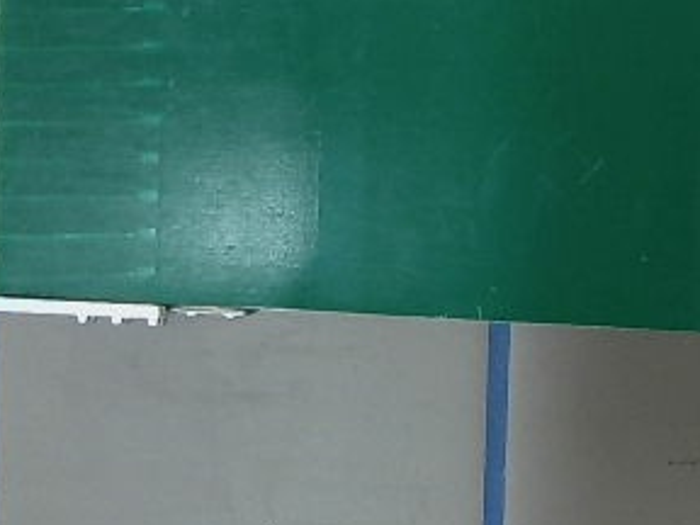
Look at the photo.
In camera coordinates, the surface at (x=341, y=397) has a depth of 0.534 m.
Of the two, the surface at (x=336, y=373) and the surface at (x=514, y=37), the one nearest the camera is the surface at (x=514, y=37).
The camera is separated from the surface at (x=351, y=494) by 0.539 m.
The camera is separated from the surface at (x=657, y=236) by 0.426 m.
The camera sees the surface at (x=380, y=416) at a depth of 0.532 m.
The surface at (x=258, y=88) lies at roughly 0.448 m from the camera.
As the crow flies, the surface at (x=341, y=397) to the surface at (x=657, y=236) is 0.178 m.
